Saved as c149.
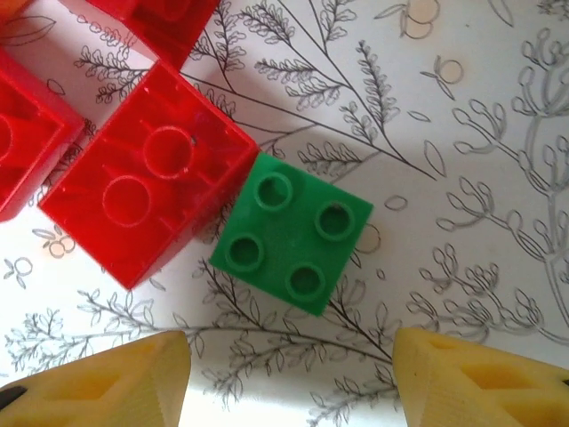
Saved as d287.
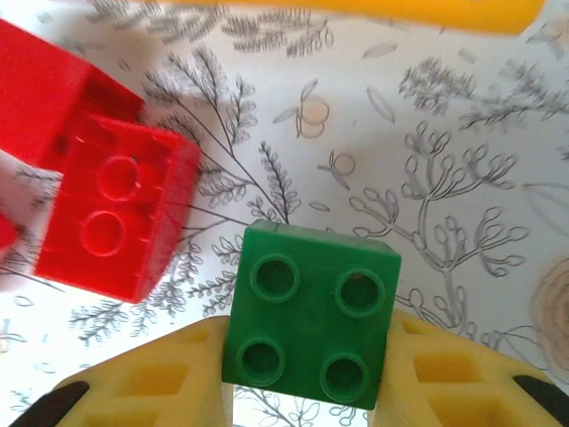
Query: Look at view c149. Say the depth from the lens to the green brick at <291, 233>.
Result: 8.4 cm
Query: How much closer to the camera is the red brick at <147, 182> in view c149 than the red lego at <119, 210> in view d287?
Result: 2.7 cm
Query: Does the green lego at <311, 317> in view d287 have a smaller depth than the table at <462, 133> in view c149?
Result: yes
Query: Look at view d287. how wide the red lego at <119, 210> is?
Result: 3.6 cm
